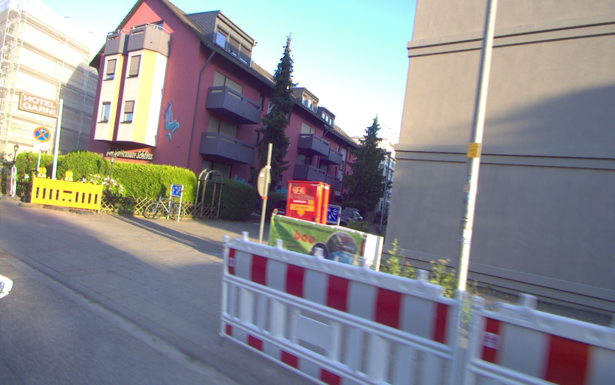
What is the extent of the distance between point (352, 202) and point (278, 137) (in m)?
15.2

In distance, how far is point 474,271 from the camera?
25.9 feet

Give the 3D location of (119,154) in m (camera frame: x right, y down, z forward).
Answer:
(-13.09, -3.12, 21.91)

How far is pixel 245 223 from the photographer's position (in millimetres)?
17843

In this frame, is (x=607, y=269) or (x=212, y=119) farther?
(x=212, y=119)

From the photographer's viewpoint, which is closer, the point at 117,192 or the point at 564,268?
the point at 564,268

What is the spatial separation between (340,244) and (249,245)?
17.8ft

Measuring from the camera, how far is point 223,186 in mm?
16358

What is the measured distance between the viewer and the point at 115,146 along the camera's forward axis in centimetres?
2248

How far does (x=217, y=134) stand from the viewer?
19.1m

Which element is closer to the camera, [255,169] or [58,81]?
[255,169]

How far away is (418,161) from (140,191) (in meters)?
12.6

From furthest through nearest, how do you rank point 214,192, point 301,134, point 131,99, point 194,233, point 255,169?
point 301,134
point 255,169
point 131,99
point 214,192
point 194,233

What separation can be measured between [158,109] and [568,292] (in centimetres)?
2151

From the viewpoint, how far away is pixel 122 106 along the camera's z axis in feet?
65.9

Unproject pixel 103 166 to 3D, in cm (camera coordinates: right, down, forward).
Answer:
(-955, -152, 1472)

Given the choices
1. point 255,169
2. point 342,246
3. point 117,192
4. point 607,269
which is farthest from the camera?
point 255,169

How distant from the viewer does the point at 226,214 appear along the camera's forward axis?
16303 mm

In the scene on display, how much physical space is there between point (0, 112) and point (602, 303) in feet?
133

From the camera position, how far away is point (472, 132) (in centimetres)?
452

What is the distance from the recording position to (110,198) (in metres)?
12.4

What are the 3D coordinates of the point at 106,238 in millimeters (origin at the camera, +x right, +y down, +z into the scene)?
(-5094, 906, 7938)

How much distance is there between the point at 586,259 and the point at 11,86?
38688 mm
